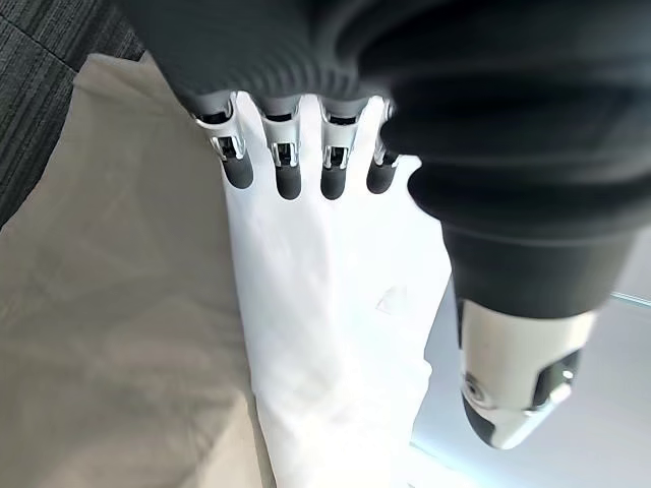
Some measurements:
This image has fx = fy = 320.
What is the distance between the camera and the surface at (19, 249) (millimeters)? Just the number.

354

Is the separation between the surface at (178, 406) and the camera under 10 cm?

No.

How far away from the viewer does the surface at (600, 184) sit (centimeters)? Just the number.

4.8

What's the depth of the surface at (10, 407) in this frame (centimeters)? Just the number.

30.4

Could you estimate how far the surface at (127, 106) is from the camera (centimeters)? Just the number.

33.6

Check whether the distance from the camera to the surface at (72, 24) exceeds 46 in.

No.

